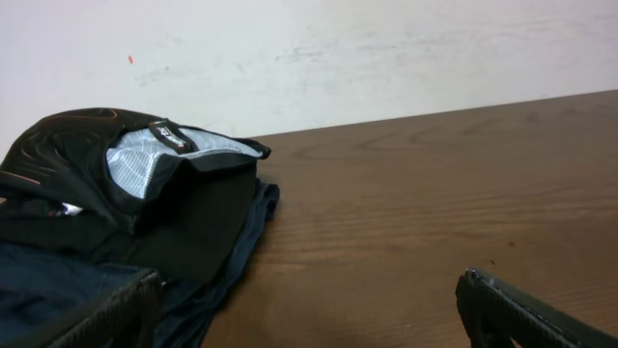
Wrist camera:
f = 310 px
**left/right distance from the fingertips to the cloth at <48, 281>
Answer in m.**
0.184 to the left

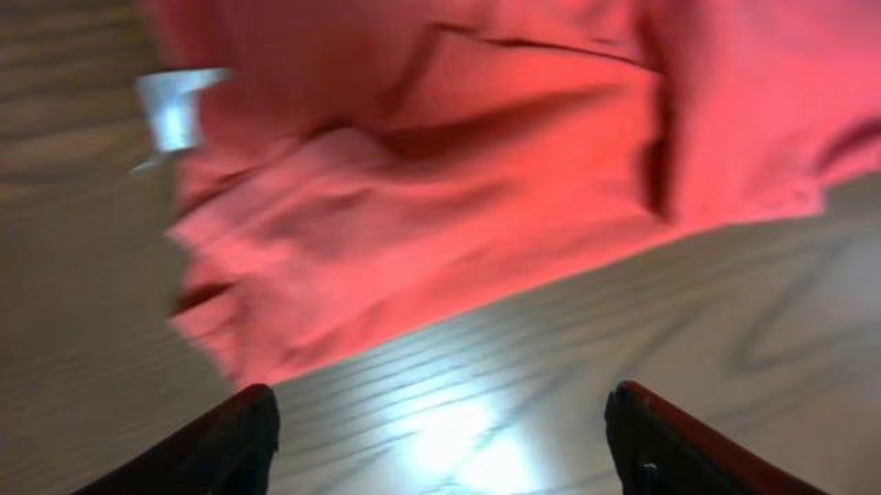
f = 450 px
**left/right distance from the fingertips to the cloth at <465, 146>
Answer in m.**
0.011 to the right

